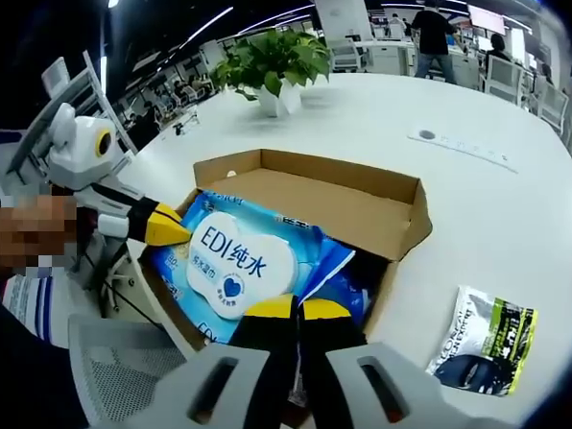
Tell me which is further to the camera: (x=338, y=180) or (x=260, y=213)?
(x=338, y=180)

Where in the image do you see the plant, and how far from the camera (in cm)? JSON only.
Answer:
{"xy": [273, 66], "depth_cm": 45.9}

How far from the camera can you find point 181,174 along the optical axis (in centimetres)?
57.8

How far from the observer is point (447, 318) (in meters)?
0.151

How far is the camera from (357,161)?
36.2 cm

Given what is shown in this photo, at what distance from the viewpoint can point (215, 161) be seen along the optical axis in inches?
12.51

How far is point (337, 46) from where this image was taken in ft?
7.532

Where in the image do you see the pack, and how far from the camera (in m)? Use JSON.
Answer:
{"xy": [242, 264], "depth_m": 0.145}

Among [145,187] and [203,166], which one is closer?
[203,166]

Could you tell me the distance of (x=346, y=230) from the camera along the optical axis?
0.605 feet

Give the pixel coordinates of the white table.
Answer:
[487,220]

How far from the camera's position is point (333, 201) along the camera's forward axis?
254mm

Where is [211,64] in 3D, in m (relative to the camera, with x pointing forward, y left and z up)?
(4.970, 2.524, 4.868)

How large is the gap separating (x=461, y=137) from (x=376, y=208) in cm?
34.9

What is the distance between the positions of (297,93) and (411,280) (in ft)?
2.146

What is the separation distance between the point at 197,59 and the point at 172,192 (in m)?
6.936

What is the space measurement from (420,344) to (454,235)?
0.154 m

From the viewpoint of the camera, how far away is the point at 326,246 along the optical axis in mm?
125

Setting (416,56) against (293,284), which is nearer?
(293,284)

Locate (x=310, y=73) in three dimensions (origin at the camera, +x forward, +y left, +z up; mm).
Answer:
(514, -71, 437)

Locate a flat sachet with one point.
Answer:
(485,341)
